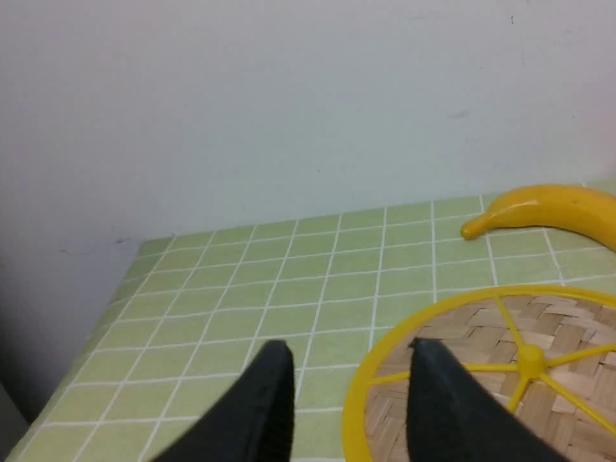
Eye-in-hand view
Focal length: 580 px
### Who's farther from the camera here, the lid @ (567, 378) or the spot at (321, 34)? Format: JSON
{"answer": "spot at (321, 34)"}

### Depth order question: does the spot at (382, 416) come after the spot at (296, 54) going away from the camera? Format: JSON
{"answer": false}

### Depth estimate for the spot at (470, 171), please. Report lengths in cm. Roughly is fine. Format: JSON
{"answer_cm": 56}

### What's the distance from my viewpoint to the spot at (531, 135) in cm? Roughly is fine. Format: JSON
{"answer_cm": 53}

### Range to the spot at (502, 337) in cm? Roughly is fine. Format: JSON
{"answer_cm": 35}

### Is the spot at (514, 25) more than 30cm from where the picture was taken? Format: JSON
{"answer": true}

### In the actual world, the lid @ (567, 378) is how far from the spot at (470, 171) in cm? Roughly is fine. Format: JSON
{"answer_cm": 29}

